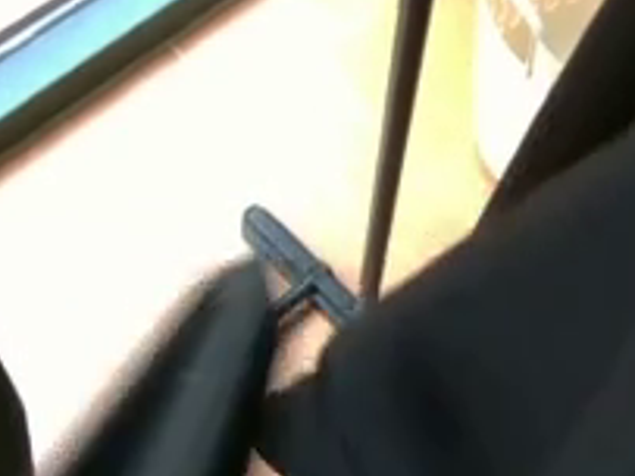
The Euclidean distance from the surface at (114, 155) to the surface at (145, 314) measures 23 cm.
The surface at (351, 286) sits 128 cm from the camera.
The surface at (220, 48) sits 144 cm from the camera.
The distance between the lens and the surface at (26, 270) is 128 cm.
